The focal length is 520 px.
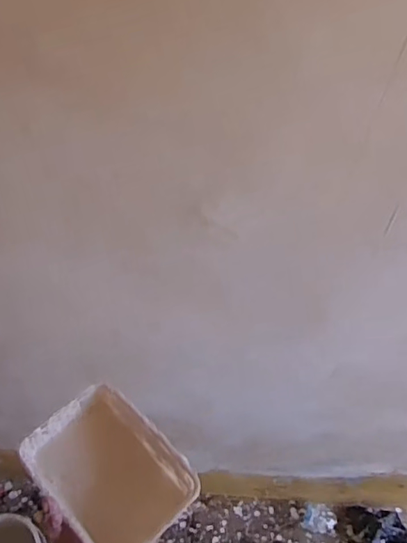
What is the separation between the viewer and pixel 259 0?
0.364 metres

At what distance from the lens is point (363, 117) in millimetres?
422

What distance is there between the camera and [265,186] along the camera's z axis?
48.6 cm

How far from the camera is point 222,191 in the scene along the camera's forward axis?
0.496 m

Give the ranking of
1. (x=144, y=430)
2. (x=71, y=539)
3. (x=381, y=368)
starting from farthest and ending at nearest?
(x=381, y=368) > (x=144, y=430) > (x=71, y=539)

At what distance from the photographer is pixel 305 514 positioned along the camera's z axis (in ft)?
4.563

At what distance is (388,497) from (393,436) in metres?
0.572

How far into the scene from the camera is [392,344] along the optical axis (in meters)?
0.768

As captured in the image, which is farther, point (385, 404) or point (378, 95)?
point (385, 404)

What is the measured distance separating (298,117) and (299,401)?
2.010ft

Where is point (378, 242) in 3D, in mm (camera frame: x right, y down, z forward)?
(185, -30, 551)

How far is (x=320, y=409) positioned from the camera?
0.927 m

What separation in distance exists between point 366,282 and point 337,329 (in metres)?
0.123

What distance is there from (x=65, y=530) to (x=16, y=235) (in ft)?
1.001

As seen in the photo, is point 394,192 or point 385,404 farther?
point 385,404

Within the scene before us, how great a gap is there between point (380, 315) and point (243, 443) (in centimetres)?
48.4

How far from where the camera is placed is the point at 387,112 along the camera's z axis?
1.382ft

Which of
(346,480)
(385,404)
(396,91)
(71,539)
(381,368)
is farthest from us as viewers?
(346,480)

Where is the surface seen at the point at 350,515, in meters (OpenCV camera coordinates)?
(0.402, 0.668, 1.381)

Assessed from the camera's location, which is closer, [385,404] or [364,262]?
[364,262]

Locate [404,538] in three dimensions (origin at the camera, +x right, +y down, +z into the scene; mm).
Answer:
(527, 699, 1318)

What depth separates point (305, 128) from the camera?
16.74 inches

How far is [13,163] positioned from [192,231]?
189 millimetres
